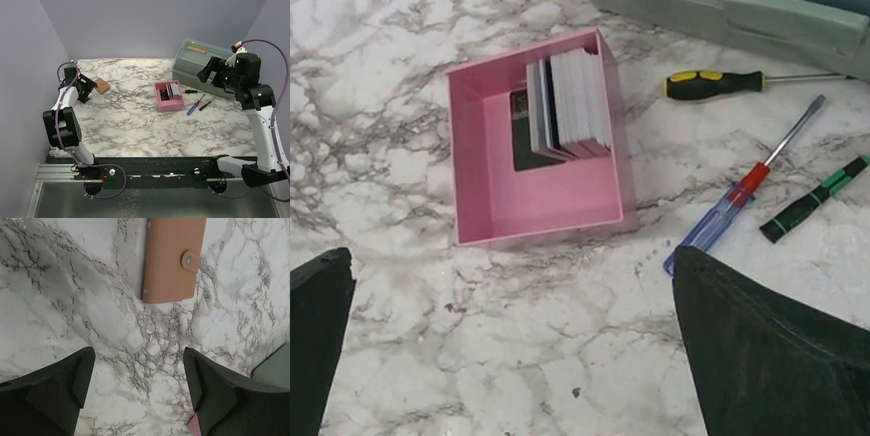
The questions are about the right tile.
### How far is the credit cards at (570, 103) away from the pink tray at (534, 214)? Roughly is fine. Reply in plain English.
About 12 centimetres, straight-line.

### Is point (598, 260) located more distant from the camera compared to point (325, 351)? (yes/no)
yes

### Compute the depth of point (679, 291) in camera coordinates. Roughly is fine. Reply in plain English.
It's about 14 centimetres away.

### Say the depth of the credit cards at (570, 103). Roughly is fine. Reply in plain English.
48 centimetres.

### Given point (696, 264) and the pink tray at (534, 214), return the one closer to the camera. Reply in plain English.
Point (696, 264) is the nearer one.

